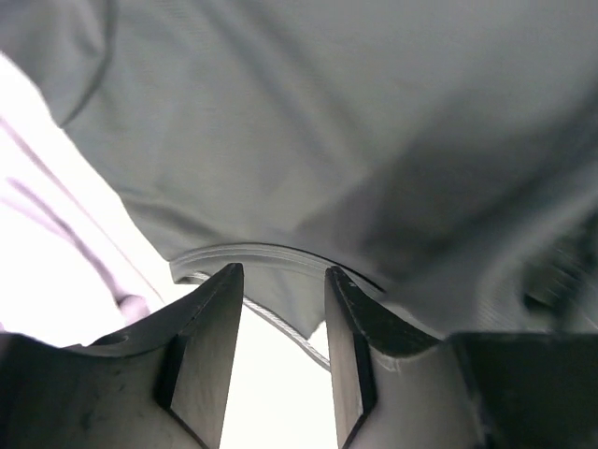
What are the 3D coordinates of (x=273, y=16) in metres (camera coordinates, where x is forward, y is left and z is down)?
(0.133, 0.008, -0.079)

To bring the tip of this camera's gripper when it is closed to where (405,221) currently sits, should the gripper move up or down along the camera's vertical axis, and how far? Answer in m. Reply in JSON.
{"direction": "up", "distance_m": 0.021}

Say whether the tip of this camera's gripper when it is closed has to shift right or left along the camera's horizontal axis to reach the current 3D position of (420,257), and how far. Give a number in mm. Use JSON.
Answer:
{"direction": "right", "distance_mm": 60}

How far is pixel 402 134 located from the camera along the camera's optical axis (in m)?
0.135

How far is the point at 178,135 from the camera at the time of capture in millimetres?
181

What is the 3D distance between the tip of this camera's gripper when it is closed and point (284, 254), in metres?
0.041

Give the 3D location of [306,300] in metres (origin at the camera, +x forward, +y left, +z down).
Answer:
(0.201, -0.006, 0.039)

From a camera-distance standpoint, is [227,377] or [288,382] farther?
[288,382]

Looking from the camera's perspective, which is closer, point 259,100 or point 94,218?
point 259,100

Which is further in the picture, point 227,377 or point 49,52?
point 49,52

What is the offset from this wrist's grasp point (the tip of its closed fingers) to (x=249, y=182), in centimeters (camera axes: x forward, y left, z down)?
(2.7, 1.7, -4.0)

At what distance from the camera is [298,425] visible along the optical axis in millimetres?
267

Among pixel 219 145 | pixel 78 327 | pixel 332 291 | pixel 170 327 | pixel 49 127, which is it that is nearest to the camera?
pixel 170 327

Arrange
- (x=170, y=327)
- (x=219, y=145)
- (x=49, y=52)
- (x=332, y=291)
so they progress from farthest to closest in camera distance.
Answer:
(x=49, y=52) → (x=219, y=145) → (x=332, y=291) → (x=170, y=327)

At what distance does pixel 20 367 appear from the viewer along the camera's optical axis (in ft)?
0.117

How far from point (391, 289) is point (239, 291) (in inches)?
2.85

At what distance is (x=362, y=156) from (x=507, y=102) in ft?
0.172

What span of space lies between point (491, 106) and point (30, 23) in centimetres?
23.0

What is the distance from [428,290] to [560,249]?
0.052 meters

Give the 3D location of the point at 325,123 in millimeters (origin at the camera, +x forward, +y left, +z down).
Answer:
(145, -12, -42)

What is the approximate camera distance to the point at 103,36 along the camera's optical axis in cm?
17.4

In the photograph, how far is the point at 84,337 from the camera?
263 mm

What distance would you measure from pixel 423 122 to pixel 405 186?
1.03 inches

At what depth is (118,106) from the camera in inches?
7.53

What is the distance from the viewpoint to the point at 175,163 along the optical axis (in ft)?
0.626

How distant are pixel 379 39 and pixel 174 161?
0.118 meters

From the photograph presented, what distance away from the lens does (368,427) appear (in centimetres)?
6.7
